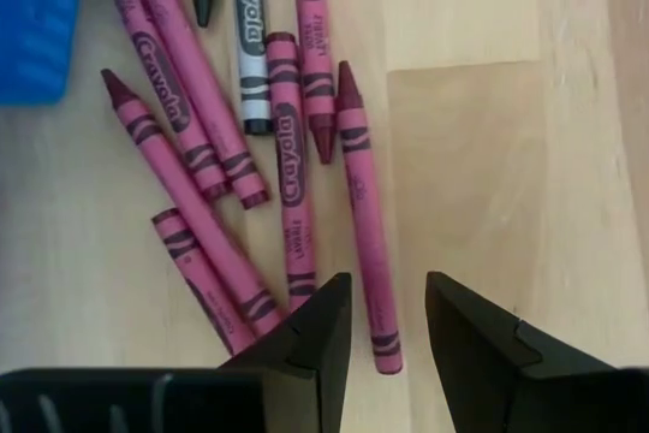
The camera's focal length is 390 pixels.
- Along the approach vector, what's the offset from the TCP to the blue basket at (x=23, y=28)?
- Around 0.7 centimeters forward.
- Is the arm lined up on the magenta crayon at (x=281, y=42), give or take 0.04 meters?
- no
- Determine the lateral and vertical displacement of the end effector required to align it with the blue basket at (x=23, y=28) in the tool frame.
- The in-plane displacement from the gripper axis to the blue basket at (x=23, y=28) amounts to 9.0 centimeters to the left and 6.6 centimeters up.
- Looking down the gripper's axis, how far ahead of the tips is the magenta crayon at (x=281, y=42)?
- Looks like 2.2 centimeters.
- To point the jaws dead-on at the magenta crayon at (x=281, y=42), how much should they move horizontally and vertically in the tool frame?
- It's 3.1 centimeters to the left and 6.4 centimeters up.
